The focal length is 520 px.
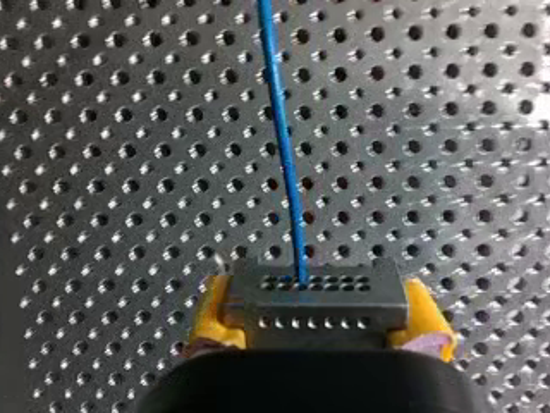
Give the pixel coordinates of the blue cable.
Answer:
[284,147]

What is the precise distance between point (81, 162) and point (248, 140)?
0.315 feet

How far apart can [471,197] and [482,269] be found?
0.140ft

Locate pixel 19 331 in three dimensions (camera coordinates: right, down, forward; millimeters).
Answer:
(-155, 76, 325)

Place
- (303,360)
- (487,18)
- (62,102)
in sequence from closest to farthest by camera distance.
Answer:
(303,360) → (487,18) → (62,102)

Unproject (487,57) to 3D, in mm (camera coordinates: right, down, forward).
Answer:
(113, -79, 273)

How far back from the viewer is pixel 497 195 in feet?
0.933

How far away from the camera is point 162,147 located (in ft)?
0.993

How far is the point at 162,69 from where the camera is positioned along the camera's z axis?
290 mm

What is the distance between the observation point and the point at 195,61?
0.945 ft

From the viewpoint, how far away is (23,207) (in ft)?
1.020

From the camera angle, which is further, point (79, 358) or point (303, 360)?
point (79, 358)

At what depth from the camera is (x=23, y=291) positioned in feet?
1.049

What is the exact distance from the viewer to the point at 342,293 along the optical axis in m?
0.116

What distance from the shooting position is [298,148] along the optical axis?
28.9 cm

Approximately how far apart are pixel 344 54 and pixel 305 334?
0.659 feet

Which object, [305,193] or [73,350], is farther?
[73,350]

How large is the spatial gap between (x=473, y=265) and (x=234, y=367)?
0.800 feet
